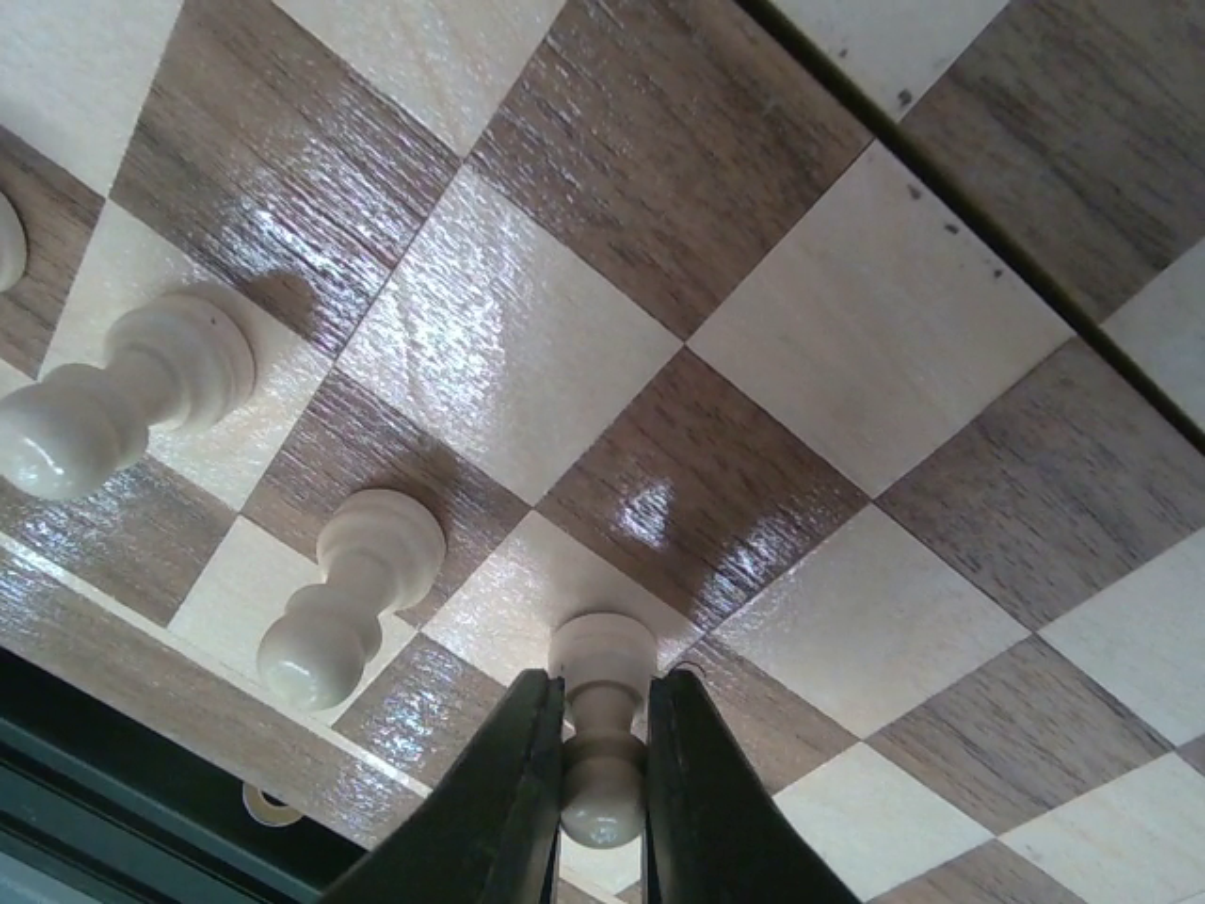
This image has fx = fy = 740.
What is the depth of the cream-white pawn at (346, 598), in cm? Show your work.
Physical size ≈ 2.8 cm
Endpoints: (275, 692), (419, 503)
Apparent size = sqrt((419 - 275)^2 + (692 - 503)^2) = 238 px
Depth = focal length * physical size / apparent size = 740 * 2.8 / 238 = 8.7 cm
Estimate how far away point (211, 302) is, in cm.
8.8
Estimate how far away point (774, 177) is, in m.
0.074
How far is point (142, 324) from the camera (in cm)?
8.2
